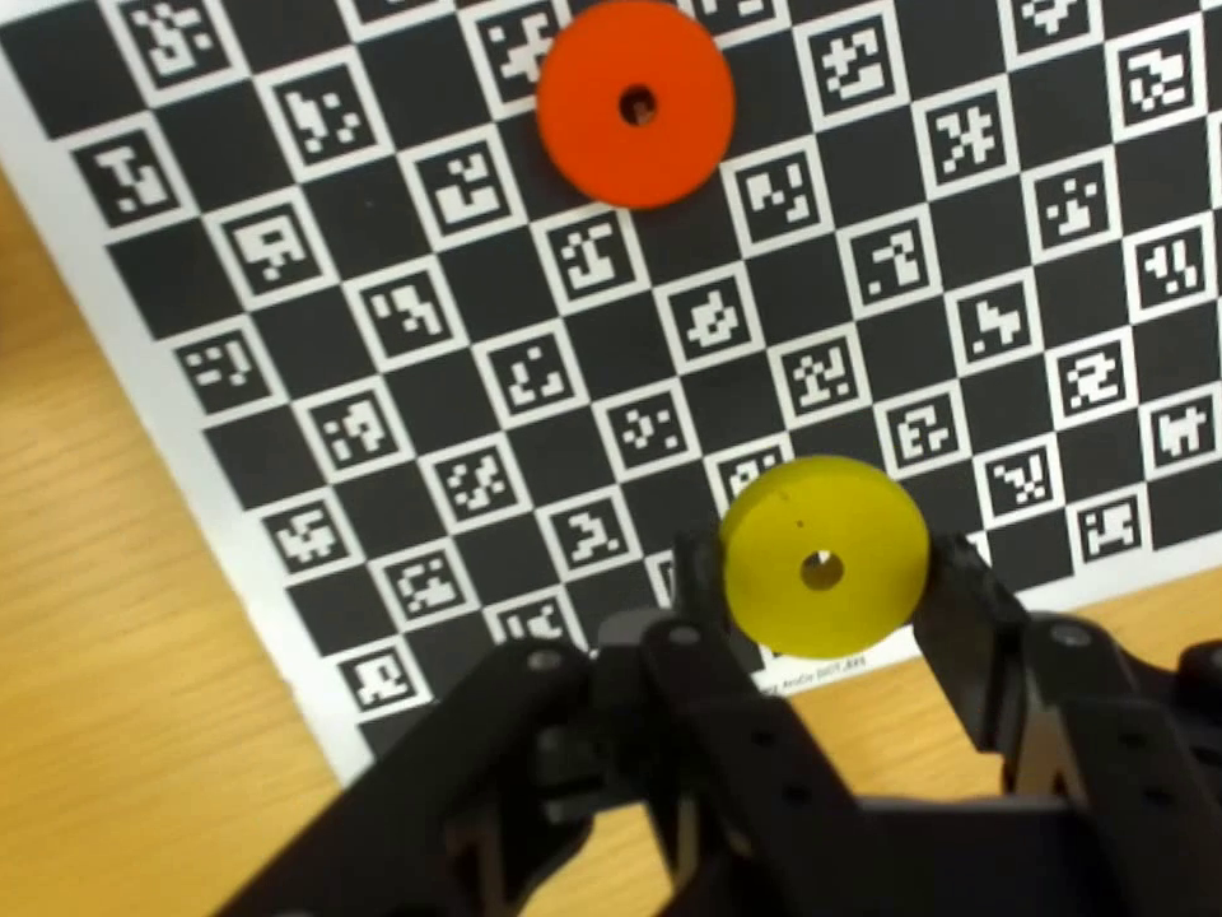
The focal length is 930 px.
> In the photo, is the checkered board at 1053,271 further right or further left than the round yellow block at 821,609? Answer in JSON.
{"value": "right"}
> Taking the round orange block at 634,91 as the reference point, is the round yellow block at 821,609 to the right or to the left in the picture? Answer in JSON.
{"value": "right"}
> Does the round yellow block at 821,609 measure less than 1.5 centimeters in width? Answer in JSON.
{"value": false}
